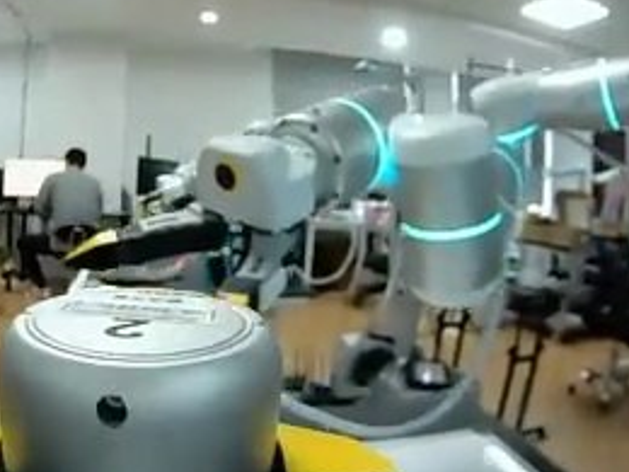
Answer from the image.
Compute the depth of pixel (x=349, y=298) in camera coordinates. In m, please. No need to be exact.

The camera is 4.6 metres from pixel (x=349, y=298).

camera to pixel (x=308, y=458) distance pls
In m, please. No need to be exact.

Estimated at 0.1 metres.

Checking: how far is pixel (x=518, y=422) from my camera right now (m)? No need to be exact.

I'd say 2.2 metres.

what depth is pixel (x=218, y=47) at
In m, please. No need to be exact.

It's 4.7 metres away.

Range to pixel (x=10, y=315) (m)? No need to be exact.

3.2 metres, roughly.

